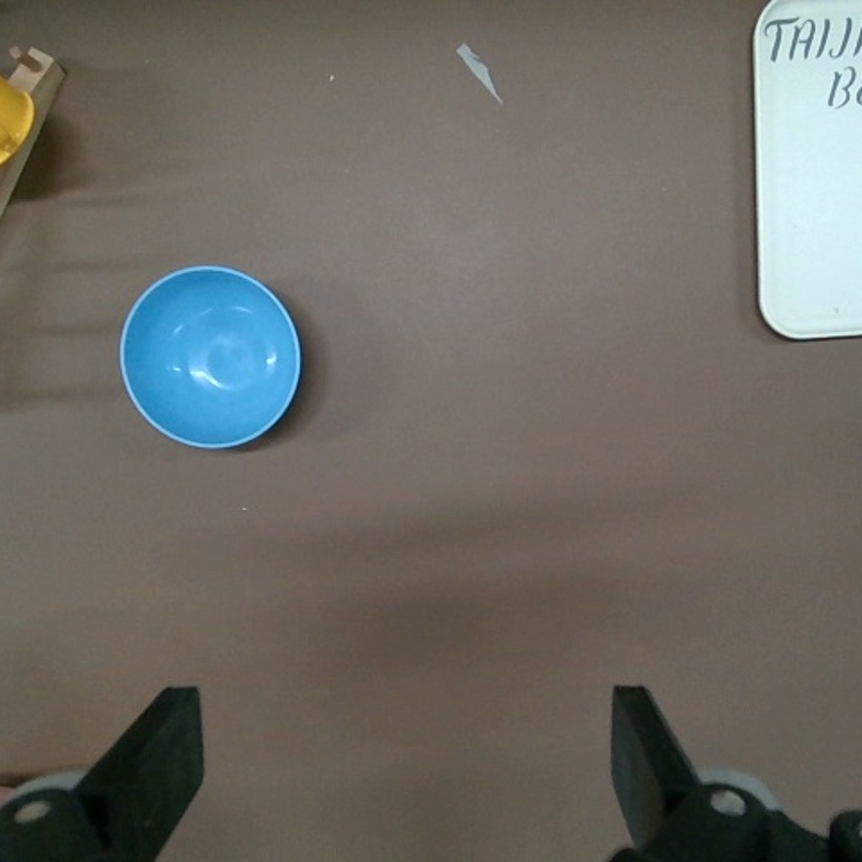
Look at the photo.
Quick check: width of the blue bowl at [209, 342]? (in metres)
0.134 metres.
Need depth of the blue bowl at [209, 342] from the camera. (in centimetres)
54.8 centimetres.
